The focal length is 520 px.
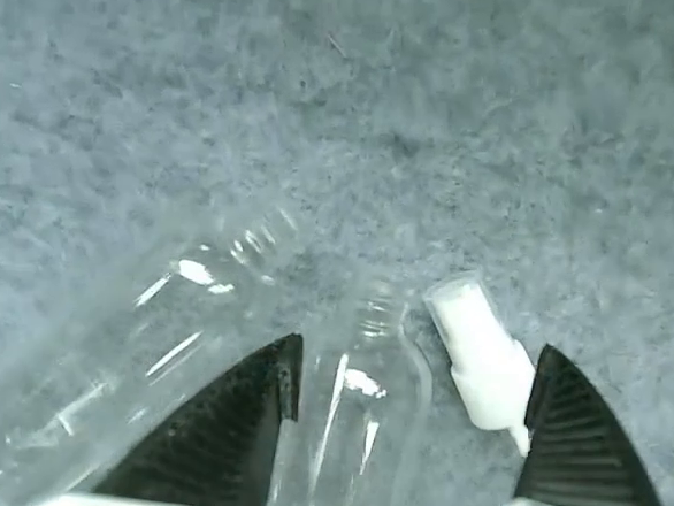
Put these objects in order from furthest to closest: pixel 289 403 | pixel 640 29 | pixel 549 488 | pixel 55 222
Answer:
pixel 55 222 > pixel 640 29 > pixel 289 403 > pixel 549 488

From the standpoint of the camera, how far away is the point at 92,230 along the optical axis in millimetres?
166

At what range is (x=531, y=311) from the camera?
0.157m

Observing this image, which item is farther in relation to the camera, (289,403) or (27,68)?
(27,68)

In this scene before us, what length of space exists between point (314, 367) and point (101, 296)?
7.2cm

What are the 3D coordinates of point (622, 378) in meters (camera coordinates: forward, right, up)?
(0.157, 0.087, -0.038)

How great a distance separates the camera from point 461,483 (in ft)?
0.546

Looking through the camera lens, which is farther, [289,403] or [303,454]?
[303,454]

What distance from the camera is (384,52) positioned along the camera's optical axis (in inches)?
5.93

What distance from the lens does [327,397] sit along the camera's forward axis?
16.6 cm

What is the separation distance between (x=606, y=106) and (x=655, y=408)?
9.2 centimetres

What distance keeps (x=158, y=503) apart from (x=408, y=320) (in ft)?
0.328

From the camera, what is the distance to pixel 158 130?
0.160 meters

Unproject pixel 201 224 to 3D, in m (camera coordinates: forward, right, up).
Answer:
(0.162, -0.042, 0.009)

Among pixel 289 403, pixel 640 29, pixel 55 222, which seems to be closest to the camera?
pixel 289 403

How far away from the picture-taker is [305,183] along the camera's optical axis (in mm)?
158

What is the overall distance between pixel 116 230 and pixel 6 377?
0.065 m

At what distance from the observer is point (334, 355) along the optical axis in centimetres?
16.4

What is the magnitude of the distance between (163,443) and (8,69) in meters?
0.138

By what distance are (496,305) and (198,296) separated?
0.093m

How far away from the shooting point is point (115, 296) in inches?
6.62

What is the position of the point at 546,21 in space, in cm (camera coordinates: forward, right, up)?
(14.6, 5.9, 6.5)

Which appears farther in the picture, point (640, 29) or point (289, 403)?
point (640, 29)
